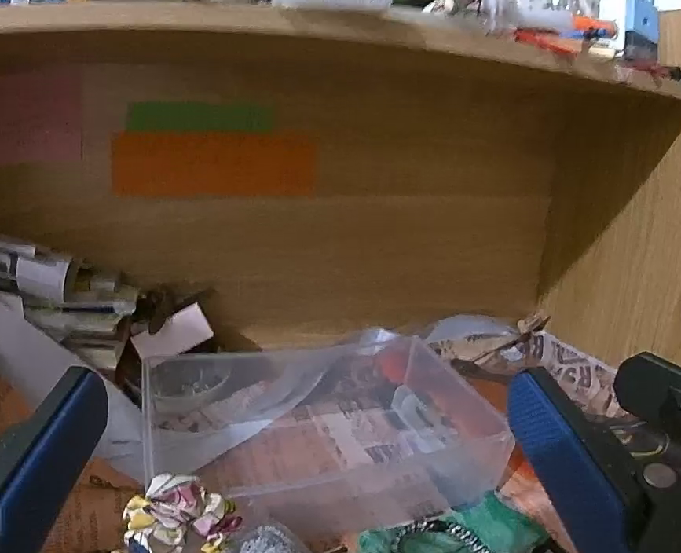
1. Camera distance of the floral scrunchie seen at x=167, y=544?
21.5 centimetres
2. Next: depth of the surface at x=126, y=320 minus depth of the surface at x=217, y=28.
16.7 centimetres
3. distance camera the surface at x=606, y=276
50.0 centimetres
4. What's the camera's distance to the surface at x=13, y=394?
27.4 centimetres
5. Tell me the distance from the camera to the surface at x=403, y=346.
46.2 centimetres
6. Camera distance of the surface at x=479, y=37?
26.3 centimetres
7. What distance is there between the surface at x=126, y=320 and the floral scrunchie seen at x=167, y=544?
22.4 centimetres
